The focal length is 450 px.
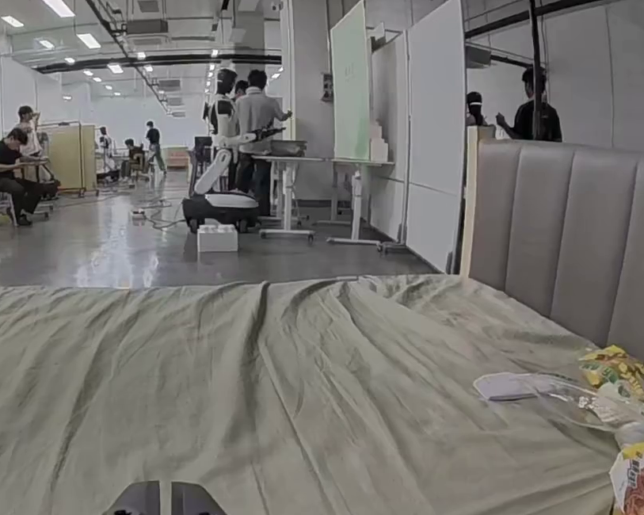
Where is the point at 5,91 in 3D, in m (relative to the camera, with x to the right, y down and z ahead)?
(-5.020, -2.983, 5.875)

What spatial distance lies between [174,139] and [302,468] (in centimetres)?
724.6

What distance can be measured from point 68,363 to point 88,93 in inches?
288.78

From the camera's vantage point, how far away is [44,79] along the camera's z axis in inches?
240.11

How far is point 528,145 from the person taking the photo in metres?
0.95

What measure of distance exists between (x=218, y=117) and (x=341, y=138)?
122.3 centimetres

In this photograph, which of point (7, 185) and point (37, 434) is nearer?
point (37, 434)

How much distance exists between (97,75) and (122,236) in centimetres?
412.1

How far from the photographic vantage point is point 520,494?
0.40m

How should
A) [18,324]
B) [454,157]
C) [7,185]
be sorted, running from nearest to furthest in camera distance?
[18,324] → [454,157] → [7,185]

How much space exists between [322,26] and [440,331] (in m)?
5.88

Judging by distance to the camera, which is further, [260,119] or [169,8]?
[169,8]

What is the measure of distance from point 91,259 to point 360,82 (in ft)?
9.00

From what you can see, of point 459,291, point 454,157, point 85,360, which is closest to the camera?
point 85,360

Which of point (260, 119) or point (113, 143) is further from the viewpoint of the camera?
point (113, 143)

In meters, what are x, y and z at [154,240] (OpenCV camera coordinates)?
(-1.485, -0.167, 3.840)

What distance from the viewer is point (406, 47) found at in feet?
11.02

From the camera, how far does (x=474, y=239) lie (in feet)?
3.75

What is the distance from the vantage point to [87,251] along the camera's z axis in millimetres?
3380

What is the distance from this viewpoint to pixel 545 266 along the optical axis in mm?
898

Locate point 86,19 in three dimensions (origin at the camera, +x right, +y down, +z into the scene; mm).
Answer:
(-3658, -4230, 6295)

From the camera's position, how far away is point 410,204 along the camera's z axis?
3539 mm

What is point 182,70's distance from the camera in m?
6.78
